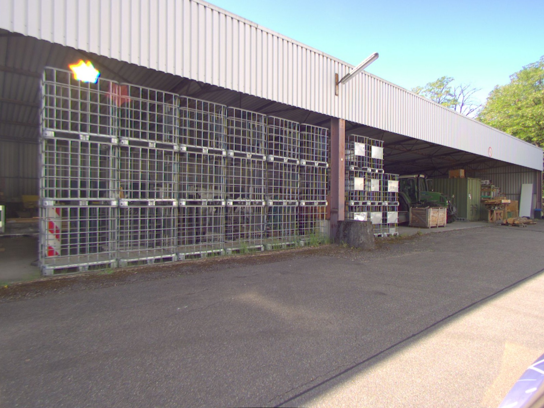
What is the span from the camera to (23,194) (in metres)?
15.1

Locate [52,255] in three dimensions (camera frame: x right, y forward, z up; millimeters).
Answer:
(-4447, 6801, -998)

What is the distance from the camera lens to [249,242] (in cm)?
914

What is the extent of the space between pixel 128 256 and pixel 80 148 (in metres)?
2.24

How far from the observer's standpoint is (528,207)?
1113 inches

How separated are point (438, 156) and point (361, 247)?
932 inches

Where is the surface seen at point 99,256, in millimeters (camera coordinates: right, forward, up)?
(-3555, 6918, -1030)

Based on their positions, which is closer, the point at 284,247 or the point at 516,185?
the point at 284,247

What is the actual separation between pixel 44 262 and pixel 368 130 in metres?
17.3

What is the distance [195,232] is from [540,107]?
128 ft

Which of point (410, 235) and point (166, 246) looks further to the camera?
point (410, 235)

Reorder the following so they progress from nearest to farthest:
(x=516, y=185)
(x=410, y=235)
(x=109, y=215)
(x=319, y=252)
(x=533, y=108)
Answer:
(x=109, y=215), (x=319, y=252), (x=410, y=235), (x=516, y=185), (x=533, y=108)

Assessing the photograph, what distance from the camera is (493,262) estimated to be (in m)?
7.84

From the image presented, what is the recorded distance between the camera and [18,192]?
1671 centimetres

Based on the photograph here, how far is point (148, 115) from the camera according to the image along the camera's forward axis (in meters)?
6.69

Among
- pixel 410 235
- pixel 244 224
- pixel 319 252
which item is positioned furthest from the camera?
pixel 410 235

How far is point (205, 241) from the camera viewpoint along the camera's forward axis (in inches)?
361

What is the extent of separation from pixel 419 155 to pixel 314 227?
68.4ft

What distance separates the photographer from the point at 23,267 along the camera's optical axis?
627 cm

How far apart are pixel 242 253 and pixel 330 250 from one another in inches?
97.6

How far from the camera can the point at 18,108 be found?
43.1 ft

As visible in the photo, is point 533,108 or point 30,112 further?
point 533,108

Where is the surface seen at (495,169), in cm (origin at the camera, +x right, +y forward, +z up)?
(2018, 3069, 299)
